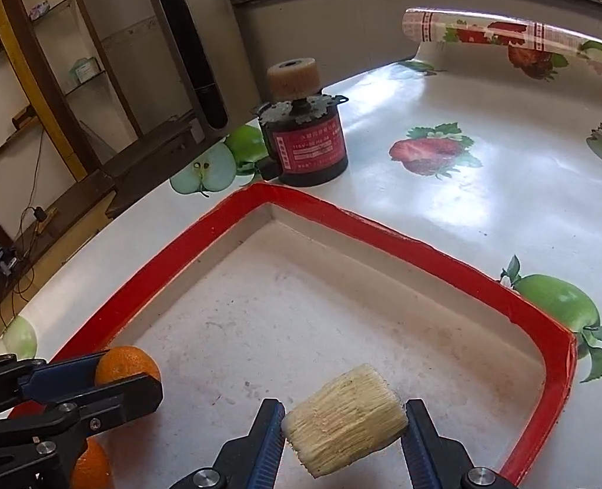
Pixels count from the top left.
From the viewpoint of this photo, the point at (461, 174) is 24.0 cm away.
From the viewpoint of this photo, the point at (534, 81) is 33.2 cm away.
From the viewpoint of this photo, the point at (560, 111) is 29.3 cm away.
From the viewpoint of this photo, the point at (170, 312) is 20.9 cm away.
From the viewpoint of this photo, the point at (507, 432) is 11.2 cm away.
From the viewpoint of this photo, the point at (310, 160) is 25.7 cm away.
